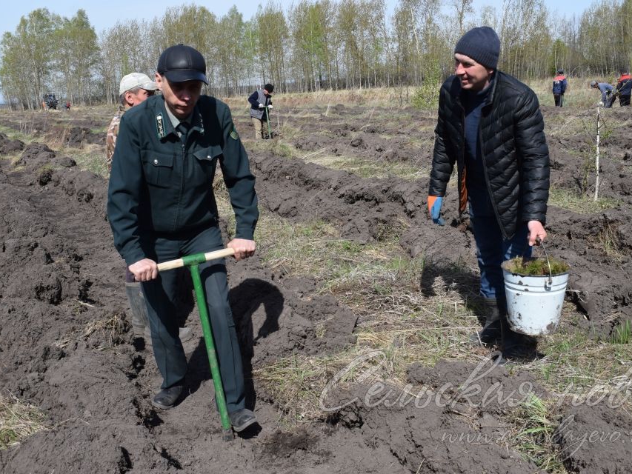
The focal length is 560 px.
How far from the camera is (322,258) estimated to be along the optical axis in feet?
18.8

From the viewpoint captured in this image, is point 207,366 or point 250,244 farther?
point 207,366

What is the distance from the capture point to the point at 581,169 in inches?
341

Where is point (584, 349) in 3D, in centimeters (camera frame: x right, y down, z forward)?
(177, 74, 372)

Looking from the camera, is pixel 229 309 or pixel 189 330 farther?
pixel 189 330

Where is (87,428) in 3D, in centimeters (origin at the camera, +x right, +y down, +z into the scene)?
(-117, 98, 287)

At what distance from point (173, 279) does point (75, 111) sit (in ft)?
159

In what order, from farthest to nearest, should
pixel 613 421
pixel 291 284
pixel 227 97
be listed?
pixel 227 97, pixel 291 284, pixel 613 421

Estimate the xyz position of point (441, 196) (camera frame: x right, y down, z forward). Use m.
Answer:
(0.87, -0.28, 3.87)

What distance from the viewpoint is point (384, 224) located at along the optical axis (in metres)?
6.61

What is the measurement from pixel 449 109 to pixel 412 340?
164 cm

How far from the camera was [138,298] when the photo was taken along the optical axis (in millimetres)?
4331

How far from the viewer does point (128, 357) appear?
425cm

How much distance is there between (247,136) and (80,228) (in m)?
9.78

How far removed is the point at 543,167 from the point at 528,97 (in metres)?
0.41

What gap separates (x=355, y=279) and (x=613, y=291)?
202 centimetres

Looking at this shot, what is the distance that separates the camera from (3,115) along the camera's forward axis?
41298mm

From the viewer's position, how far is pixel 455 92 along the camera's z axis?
11.5 ft

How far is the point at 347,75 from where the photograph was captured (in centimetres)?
5041

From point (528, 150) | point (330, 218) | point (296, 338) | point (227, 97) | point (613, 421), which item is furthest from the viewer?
point (227, 97)

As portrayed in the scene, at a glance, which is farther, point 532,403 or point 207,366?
point 207,366

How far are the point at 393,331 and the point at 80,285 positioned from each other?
3.05 m

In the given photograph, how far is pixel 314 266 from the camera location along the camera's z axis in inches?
218
